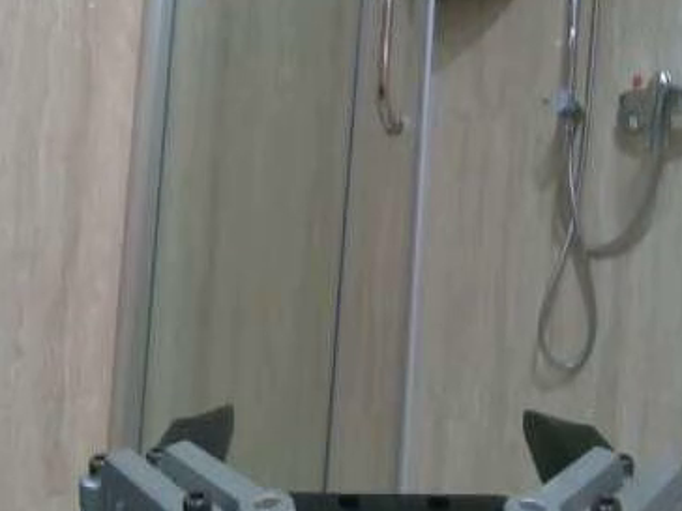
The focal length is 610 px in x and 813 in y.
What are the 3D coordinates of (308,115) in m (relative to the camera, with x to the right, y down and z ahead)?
(-0.044, -0.131, 0.754)

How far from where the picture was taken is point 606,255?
1.263 metres

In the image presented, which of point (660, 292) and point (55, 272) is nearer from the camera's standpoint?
point (55, 272)

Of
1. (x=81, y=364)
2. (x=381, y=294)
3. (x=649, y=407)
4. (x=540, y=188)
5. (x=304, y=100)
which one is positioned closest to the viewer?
(x=381, y=294)

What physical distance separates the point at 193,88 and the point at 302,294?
31.1 cm

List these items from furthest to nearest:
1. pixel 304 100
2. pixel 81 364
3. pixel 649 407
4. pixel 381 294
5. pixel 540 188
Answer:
pixel 540 188
pixel 649 407
pixel 81 364
pixel 304 100
pixel 381 294

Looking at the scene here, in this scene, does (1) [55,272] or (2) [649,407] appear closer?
(1) [55,272]

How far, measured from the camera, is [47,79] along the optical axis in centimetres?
78.2

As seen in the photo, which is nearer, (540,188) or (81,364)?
(81,364)

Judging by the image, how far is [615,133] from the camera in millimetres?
1262

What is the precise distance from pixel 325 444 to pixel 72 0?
54.2 cm

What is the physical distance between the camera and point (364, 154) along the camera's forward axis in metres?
0.695

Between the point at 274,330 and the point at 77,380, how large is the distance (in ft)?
0.964

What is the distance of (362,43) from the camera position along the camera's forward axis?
694 millimetres

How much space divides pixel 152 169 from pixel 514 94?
2.813 ft

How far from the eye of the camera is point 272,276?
30.57 inches

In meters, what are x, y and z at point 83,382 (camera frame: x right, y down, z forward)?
(-0.359, 0.131, 0.851)

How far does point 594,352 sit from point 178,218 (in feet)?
2.848

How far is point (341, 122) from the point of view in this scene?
2.345ft

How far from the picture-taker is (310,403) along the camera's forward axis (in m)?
0.723

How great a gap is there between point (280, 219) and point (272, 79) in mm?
143

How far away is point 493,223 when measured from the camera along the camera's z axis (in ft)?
4.606

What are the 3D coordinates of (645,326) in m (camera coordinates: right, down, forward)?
(0.599, 0.105, 1.212)
